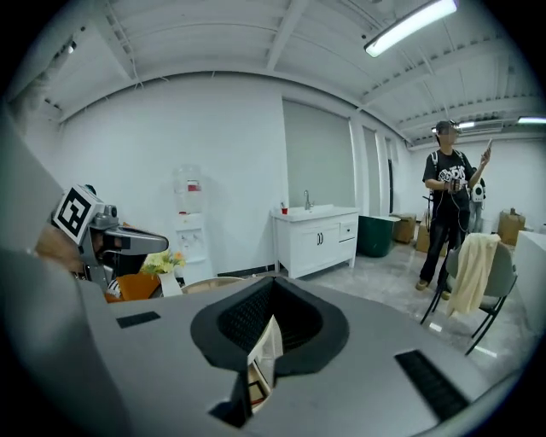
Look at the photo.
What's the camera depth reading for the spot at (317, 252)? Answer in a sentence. It's roughly 130 centimeters from the lens.
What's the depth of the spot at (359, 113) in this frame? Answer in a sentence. The spot at (359, 113) sits about 203 centimeters away.
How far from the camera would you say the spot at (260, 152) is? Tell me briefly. Estimated at 147 centimeters.
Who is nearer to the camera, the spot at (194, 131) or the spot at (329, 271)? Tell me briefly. Should be the spot at (194, 131).
